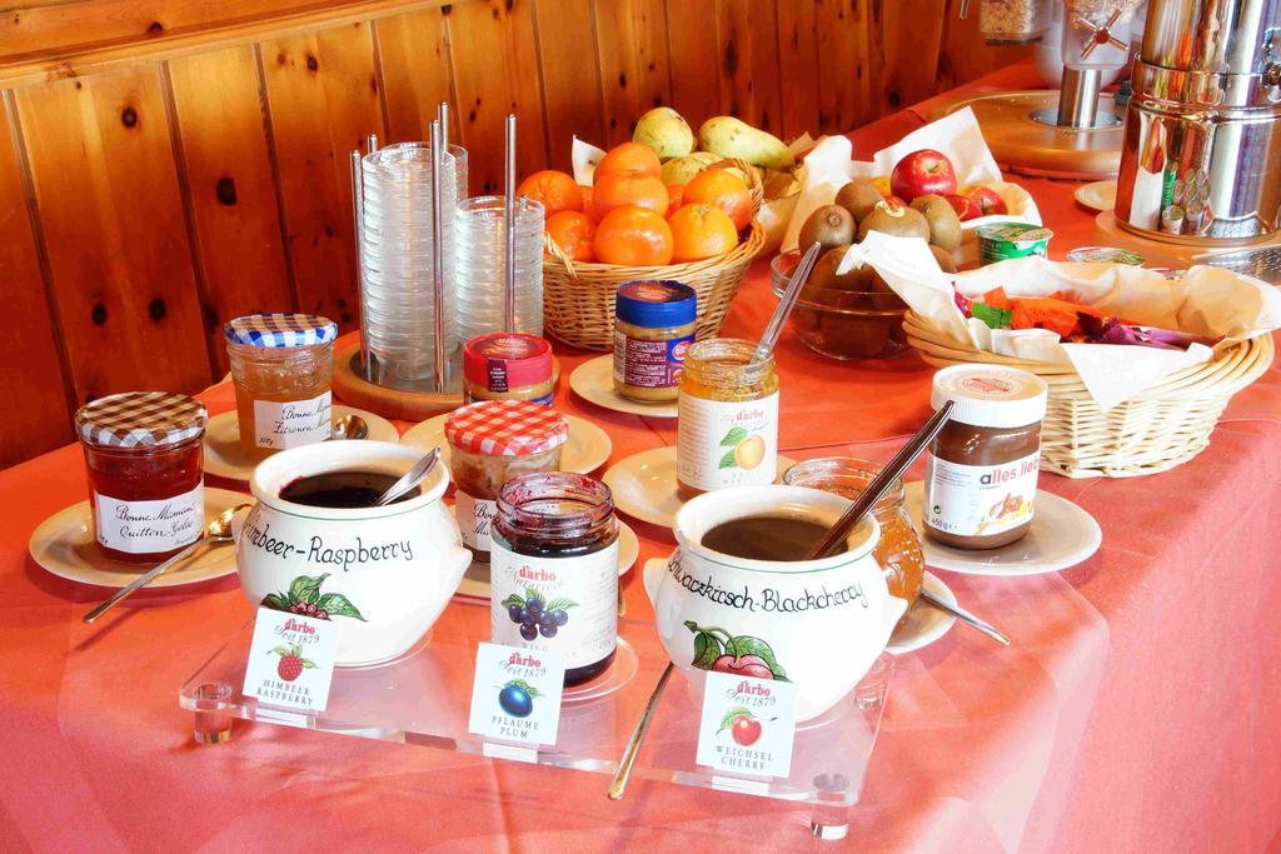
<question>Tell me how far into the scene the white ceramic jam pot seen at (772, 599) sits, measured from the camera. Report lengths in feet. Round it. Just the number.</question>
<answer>4</answer>
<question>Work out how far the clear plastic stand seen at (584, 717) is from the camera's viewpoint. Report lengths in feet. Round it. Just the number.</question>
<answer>4</answer>
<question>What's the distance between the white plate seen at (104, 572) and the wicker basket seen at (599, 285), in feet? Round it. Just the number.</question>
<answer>2</answer>
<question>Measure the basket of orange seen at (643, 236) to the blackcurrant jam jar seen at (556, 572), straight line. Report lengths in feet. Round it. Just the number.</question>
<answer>2</answer>
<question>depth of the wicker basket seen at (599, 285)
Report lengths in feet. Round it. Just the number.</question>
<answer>6</answer>
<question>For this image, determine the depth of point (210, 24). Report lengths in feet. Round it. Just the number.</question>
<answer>8</answer>
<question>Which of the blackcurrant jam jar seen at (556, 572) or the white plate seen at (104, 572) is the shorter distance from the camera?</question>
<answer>blackcurrant jam jar</answer>
